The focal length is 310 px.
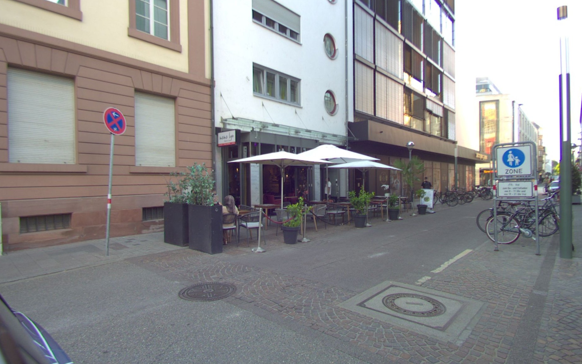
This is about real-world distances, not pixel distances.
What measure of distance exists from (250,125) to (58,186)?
6.51 m

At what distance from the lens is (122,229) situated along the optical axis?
8.50 meters

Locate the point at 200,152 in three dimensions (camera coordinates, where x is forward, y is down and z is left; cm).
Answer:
(1037, -96, 301)

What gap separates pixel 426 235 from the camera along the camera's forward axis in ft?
29.0

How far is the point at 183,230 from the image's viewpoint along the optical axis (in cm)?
720

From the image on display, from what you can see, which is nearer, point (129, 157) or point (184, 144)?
point (129, 157)

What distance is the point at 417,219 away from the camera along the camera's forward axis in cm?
1325

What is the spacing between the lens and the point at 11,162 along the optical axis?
275 inches

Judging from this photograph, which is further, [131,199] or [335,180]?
[335,180]

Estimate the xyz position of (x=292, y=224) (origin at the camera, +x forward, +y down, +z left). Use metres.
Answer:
(7.77, 1.03, -0.03)

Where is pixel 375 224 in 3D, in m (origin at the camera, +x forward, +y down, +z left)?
(11.49, 1.52, -3.10)

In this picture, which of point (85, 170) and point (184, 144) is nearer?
point (85, 170)

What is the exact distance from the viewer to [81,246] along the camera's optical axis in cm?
745

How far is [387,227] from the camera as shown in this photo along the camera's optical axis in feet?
35.4

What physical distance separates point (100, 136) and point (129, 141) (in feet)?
2.35

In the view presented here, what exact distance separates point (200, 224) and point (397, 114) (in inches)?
730

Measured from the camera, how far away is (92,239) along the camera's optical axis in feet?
26.1

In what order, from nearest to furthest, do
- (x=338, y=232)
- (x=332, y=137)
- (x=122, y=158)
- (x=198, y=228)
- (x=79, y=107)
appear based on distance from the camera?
(x=198, y=228) → (x=79, y=107) → (x=122, y=158) → (x=338, y=232) → (x=332, y=137)

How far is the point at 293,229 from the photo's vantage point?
754cm

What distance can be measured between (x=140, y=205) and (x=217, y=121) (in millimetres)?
3790

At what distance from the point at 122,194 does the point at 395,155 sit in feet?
58.4

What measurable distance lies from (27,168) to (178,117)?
403 cm

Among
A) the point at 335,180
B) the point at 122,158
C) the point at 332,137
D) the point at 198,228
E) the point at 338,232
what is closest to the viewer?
the point at 198,228
